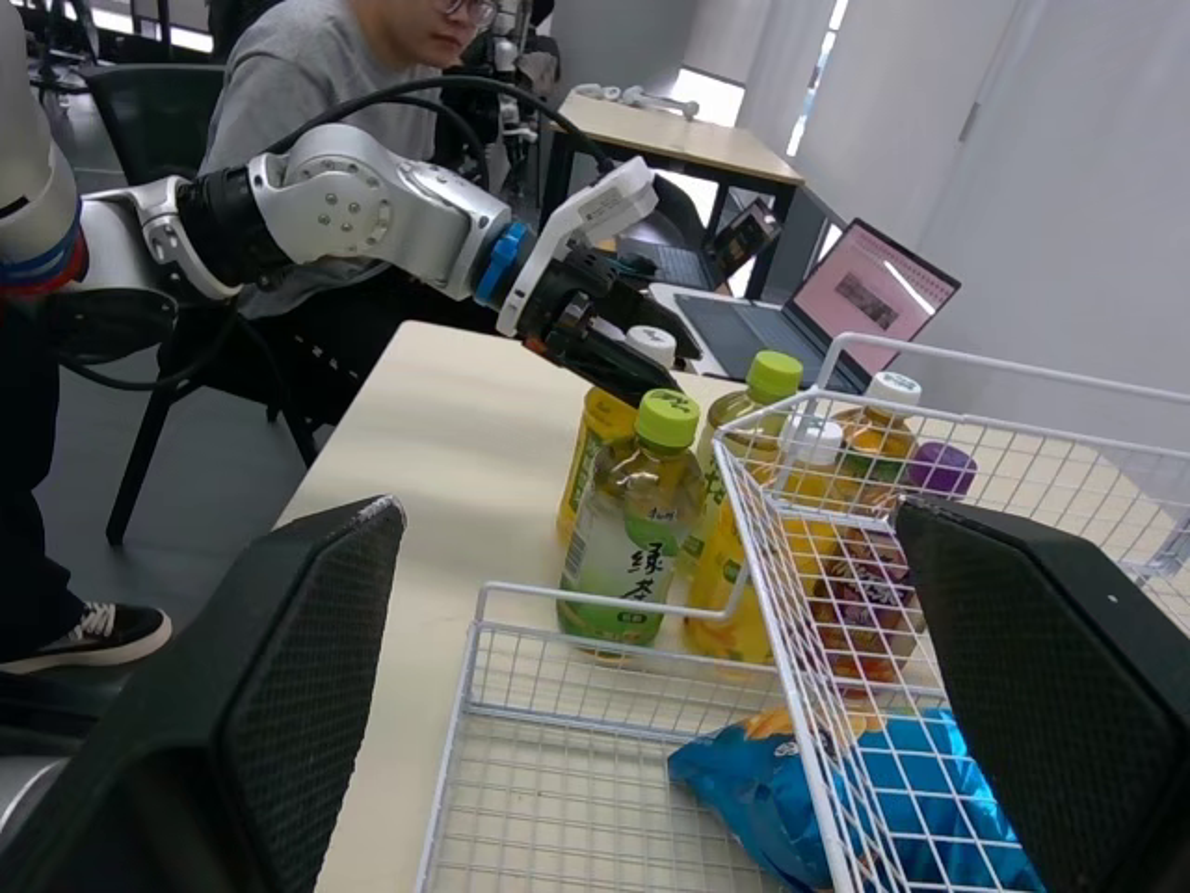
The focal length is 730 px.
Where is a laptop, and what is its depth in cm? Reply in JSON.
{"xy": [869, 287], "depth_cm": 117.7}
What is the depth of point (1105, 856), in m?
0.06
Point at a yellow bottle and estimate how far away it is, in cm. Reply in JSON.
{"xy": [608, 419], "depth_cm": 41.6}
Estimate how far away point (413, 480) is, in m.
0.50
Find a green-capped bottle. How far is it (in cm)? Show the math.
Pixel: (642, 503)
Endpoints: (599, 639), (677, 393)
Size in pixels = sqrt((677 - 599)^2 + (639 - 393)^2) = 258 px
Real size: about 13.7 cm
Depth = focal length * real size / size in pixels = 730 * 13.7 / 258 = 38.8 cm
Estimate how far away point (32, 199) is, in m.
0.30
